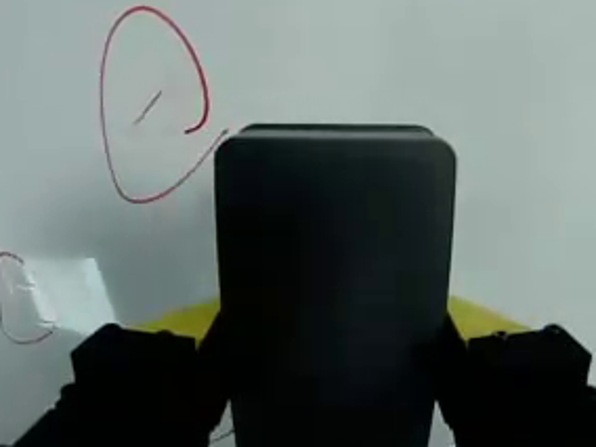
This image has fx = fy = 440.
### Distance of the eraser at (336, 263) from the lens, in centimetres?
I'd say 8.8cm.

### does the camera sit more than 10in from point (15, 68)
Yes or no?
No

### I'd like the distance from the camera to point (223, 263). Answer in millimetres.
Maybe 90mm.

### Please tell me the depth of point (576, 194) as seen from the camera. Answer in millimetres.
173mm.

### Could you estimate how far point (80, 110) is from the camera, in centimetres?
Maybe 16.6cm.

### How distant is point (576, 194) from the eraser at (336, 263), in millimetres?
Around 147mm, point to point.

